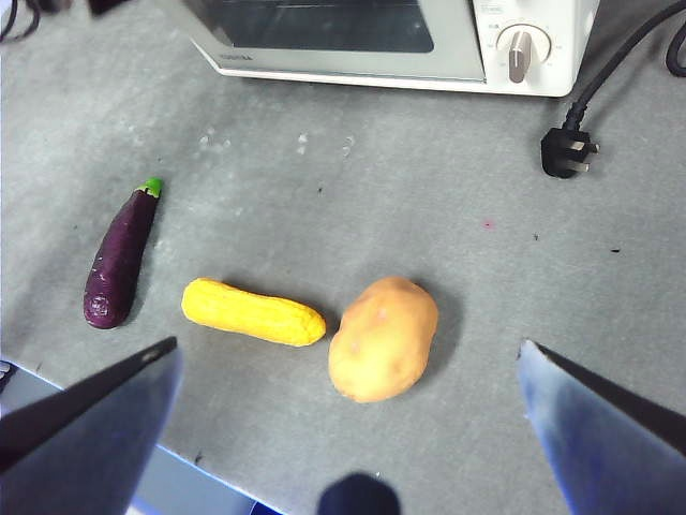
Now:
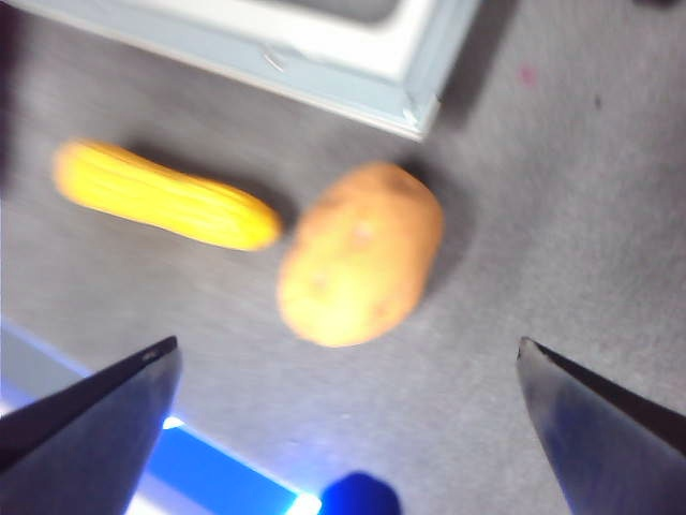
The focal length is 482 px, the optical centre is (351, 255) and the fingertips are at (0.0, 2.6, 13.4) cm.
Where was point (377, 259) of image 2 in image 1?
[391, 329]
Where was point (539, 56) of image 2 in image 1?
[494, 211]
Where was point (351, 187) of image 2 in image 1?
[373, 288]
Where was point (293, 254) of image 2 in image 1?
[337, 334]
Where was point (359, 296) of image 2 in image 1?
[381, 355]
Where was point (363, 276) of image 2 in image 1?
[383, 340]
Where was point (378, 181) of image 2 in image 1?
[391, 284]
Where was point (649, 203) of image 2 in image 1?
[579, 298]
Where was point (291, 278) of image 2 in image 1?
[336, 348]
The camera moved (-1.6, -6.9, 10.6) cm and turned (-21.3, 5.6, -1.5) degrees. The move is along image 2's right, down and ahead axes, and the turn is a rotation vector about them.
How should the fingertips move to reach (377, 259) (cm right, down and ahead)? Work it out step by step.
In image 1: (391, 329)
Lens distortion: small
Without the rotation = (391, 329) rotated by (21.3, -5.6, 1.5) degrees = (344, 148)
Parallax in y = 148 - 259 = -111 px
Pixels from centre = 148 - 255 = -107 px
Depth = (focal length * move down - pixels from centre * move ahead) / parallax = (482 * (-6.9) - (-107) * 10.6) / (-111) = (-3325.8 - (-1134.2)) / (-111) = -2191.6 / (-111) = 19.7 cm
Right of the camera = (x - centre x) * depth / focal length = (377 - 351) * 19.7 / 482 = 1.1 cm
Down from the camera = (y - centre y) * depth / focal length = (259 - 255) * 19.7 / 482 = 0.2 cm
Offset = (right, down, depth) - fingertips = (1.1, 0.2, 19.7) - (0.0, 2.6, 13.4) = (1.1, -2.4, 6.3) cm
Is that point where the fingertips would close? no
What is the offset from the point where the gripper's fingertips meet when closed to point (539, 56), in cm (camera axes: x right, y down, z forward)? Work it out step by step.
In image 1: (494, 211)
Lens distortion: small
Without the rotation = (494, 211) rotated by (21.3, -5.6, 1.5) degrees = (460, 22)
Parallax in x = 460 - 539 = -79 px
Pixels from centre = 460 - 351 = 109 px
Depth = (focal length * move right - pixels from centre * move ahead) / parallax = (482 * (-1.6) - 109 * 10.6) / (-79) = (-771.2 - 1155.4) / (-79) = -1926.6 / (-79) = 24.4 cm
Right of the camera = (x - centre x) * depth / focal length = (539 - 351) * 24.4 / 482 = 9.5 cm
Down from the camera = (y - centre y) * depth / focal length = (56 - 255) * 24.4 / 482 = -10.1 cm
Offset = (right, down, depth) - fingertips = (9.5, -10.1, 24.4) - (0.0, 2.6, 13.4) = (9.5, -12.7, 11.0) cm
Is that point where the fingertips would close? no
